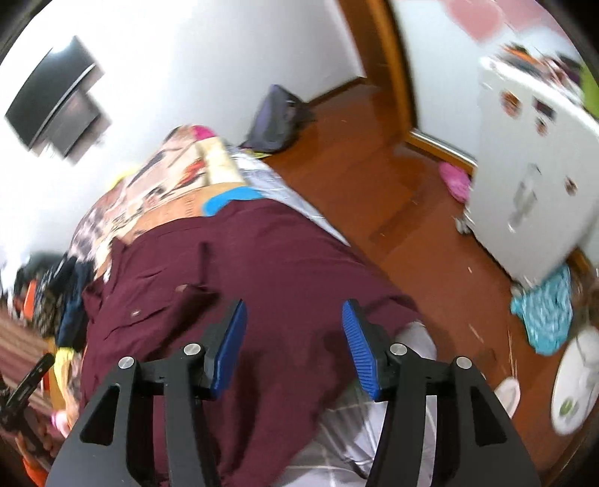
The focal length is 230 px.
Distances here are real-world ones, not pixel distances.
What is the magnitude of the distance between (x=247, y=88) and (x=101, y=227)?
1318 millimetres

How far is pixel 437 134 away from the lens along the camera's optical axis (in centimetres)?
79.9

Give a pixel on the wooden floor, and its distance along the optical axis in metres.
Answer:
(374, 180), 0.977 metres

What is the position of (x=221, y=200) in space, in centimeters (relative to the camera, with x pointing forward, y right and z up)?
(36.3, -11.7, 7.9)

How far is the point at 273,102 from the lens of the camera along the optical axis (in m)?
1.231

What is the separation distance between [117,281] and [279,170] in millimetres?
1143

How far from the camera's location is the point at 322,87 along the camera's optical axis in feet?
5.180

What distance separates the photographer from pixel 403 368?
2.51 inches

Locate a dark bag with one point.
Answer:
(277,120)

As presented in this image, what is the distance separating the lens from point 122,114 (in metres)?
0.989

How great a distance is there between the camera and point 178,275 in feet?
0.746

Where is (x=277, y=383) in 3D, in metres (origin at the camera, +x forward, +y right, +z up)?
(0.157, -0.012, -0.104)

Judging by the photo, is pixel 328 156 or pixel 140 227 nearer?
pixel 140 227

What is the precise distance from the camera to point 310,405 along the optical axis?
14.1cm

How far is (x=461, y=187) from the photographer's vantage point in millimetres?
708

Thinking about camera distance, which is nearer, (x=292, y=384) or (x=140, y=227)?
(x=292, y=384)

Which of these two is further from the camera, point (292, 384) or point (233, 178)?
point (233, 178)

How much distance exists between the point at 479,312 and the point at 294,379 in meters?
0.695

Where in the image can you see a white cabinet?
[531,180]

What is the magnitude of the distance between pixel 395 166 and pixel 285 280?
3.260 feet
